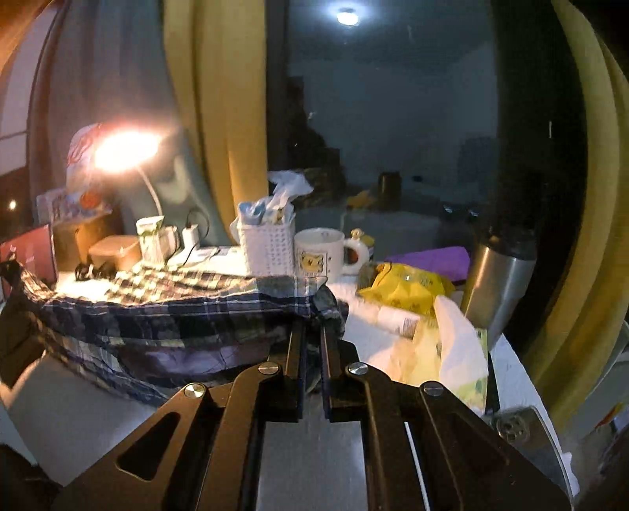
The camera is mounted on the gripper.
### Say how much deeper the spot at (197, 263) sits than the spot at (241, 221). Measure in m.
0.080

### What is the depth value of the mug at pixel (319, 252) (m)?
0.435

### Say the depth of the spot at (485, 129). Measure in m.
0.665

### Give me the depth of the spot at (265, 261). Measure in m.
0.450

### Is the spot at (500, 238) further back in the scene than the spot at (189, 87)?
no

### So how far away from us is the spot at (317, 72) in this picture (m)?
0.474

